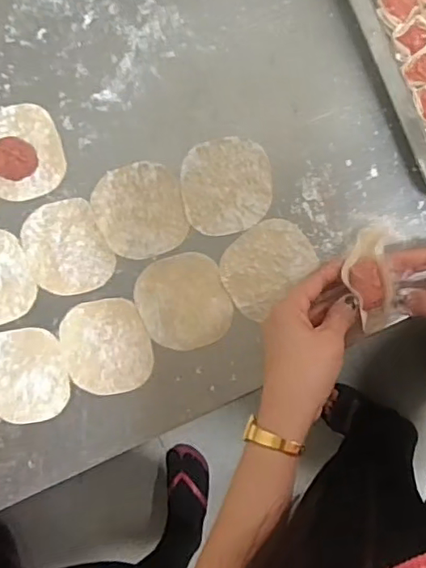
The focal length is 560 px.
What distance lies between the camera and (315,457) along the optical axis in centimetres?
119.0

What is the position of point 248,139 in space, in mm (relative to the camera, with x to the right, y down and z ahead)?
(35, -125, 490)

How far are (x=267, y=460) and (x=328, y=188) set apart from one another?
9.17 inches

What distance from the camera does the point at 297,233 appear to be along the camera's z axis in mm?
478

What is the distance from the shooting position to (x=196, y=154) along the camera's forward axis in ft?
1.643

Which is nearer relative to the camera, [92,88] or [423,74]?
[423,74]

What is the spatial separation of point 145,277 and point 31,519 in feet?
3.664

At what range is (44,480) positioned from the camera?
52.5 cm

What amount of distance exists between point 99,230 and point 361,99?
0.253 metres

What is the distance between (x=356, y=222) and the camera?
46.0cm

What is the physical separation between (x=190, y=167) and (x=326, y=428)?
33.77 inches

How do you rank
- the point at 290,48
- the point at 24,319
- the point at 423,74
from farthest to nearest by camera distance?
the point at 24,319, the point at 290,48, the point at 423,74

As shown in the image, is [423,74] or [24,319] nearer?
[423,74]

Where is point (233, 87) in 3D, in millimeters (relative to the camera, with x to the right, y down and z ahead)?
(22, -170, 496)

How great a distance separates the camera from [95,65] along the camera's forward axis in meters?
0.526

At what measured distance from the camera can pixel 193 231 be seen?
49.9cm

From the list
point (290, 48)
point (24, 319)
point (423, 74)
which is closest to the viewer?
point (423, 74)

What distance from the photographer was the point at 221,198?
19.45 inches

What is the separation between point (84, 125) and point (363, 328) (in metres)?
0.302

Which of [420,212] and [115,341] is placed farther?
[115,341]

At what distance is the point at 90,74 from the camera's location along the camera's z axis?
527 mm

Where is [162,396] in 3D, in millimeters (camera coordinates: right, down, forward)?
(-39, 98, 503)

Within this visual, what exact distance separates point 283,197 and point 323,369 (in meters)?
0.166
